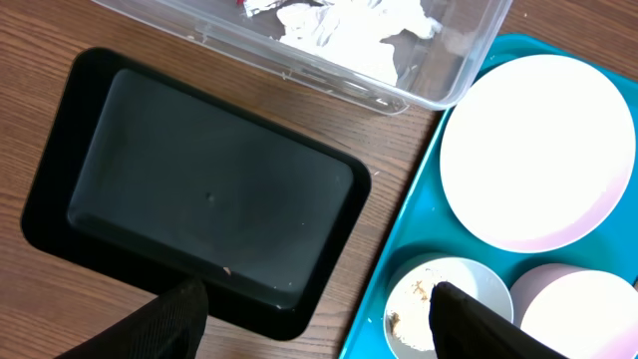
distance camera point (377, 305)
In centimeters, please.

34.1 centimetres.

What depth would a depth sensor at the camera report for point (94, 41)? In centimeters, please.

29.8 centimetres.

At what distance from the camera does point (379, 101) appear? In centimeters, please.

31.3 centimetres.

